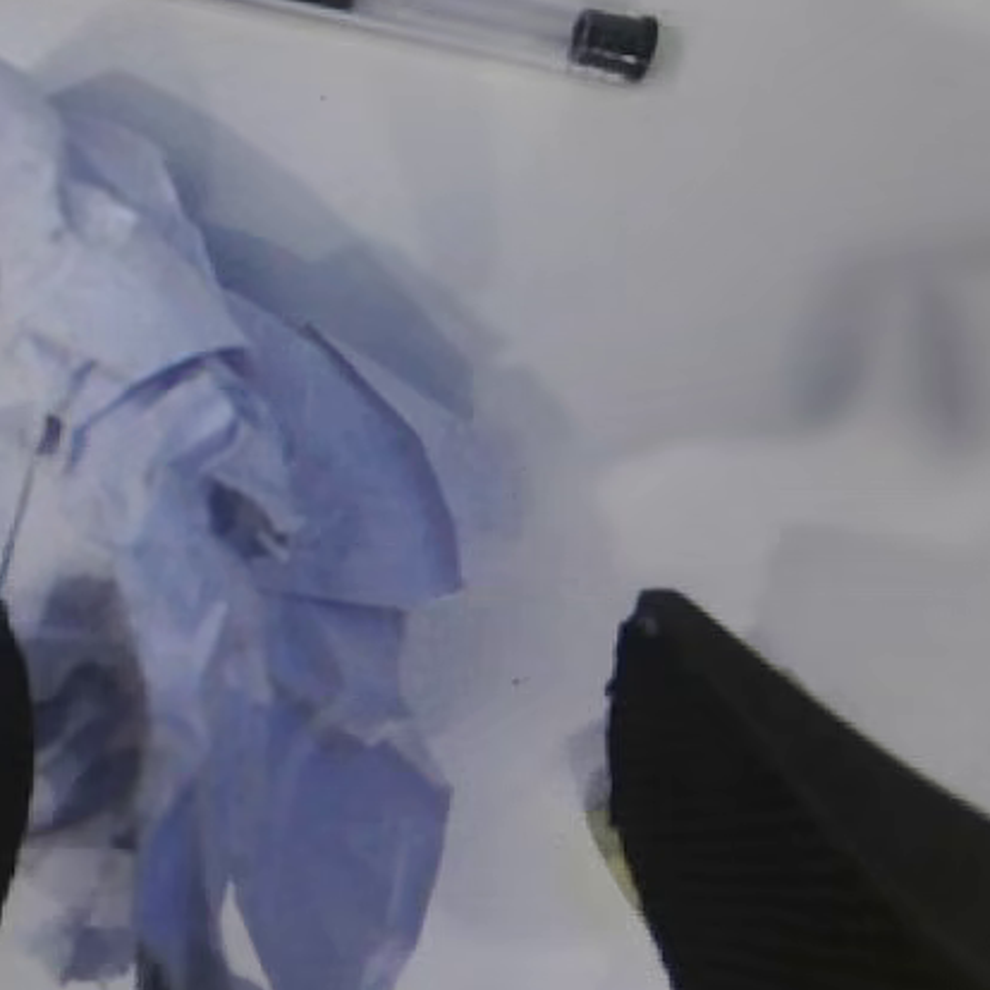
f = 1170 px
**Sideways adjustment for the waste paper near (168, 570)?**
About 13 mm to the left.

